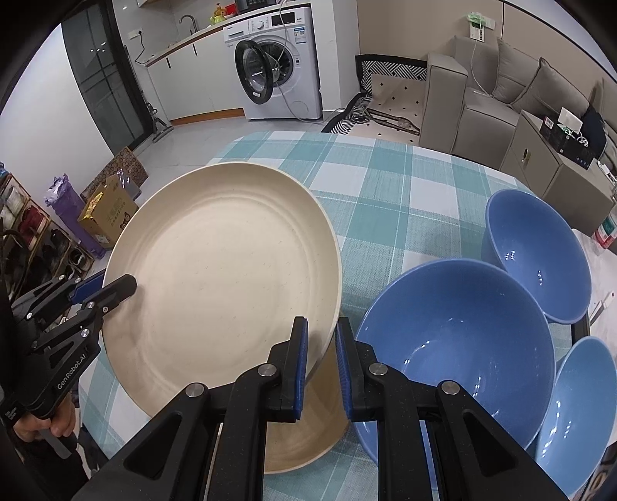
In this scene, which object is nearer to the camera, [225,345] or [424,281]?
[225,345]

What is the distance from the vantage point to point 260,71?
1.099m

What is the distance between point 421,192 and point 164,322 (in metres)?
0.361

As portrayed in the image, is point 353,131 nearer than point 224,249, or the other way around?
point 224,249

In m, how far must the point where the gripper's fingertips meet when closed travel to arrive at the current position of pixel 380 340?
0.058

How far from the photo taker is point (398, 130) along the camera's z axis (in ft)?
4.108

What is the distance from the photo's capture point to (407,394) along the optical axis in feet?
0.206

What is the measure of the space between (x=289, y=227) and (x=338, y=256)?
5.2cm

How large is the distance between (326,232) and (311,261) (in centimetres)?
2.2

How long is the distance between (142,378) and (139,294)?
0.239ft

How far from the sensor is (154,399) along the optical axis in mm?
119

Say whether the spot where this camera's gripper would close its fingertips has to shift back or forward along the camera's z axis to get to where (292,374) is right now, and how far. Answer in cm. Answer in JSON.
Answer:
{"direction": "back", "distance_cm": 5.2}

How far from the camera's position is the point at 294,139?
17.14 inches

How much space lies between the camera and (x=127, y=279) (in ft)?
0.479

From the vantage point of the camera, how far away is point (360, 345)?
94mm

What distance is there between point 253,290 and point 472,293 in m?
0.173

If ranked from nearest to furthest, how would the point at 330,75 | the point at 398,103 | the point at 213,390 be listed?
the point at 213,390 → the point at 330,75 → the point at 398,103

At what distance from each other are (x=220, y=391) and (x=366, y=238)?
0.818 feet

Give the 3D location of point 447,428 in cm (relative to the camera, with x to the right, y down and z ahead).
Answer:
(3.7, 4.7, 4.9)

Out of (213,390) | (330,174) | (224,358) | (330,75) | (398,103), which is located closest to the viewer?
(213,390)

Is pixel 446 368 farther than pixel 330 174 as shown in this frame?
No

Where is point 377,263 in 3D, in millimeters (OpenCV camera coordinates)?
(67, -4, 268)

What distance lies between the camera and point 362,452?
0.165 m

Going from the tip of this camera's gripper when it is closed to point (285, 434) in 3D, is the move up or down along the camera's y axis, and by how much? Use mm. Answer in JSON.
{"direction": "down", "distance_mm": 113}

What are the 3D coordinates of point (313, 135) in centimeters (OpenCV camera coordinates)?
(-1.3, -27.2, 43.7)

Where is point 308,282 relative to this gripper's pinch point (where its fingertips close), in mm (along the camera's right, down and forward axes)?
(-8, -27, 20)

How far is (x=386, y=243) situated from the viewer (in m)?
0.281
